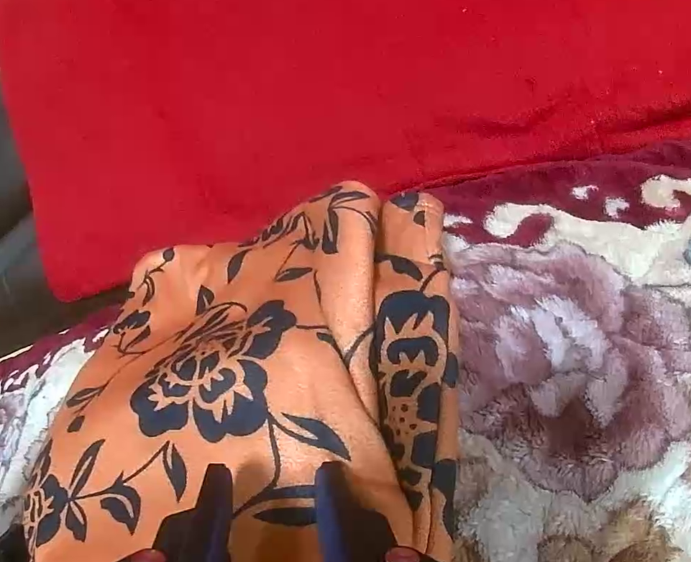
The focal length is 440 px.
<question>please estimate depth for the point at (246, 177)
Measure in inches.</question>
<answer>15.2 inches.</answer>
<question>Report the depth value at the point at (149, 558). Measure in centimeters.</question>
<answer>6.6 centimeters.</answer>
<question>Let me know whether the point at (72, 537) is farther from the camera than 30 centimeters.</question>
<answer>No.</answer>
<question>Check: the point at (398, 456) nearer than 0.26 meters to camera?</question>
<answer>Yes.</answer>
